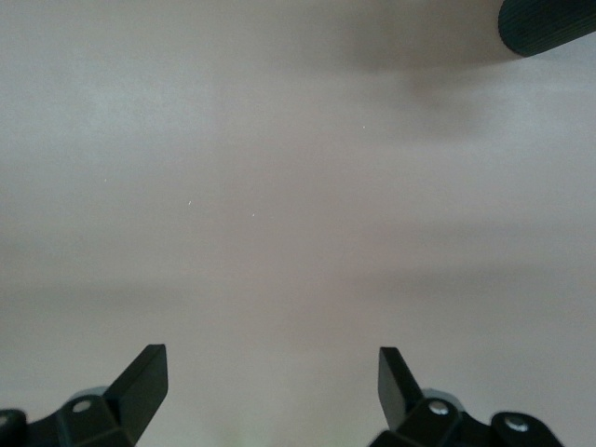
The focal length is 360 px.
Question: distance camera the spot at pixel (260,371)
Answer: Around 60.1 centimeters.

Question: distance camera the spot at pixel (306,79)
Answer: Around 51.0 centimeters.

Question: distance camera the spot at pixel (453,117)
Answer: Around 52.0 centimeters.

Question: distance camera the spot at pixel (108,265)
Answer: Around 56.5 centimeters.

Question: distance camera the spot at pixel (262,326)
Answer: Around 58.5 centimeters.

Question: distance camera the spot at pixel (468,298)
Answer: Around 57.5 centimeters.

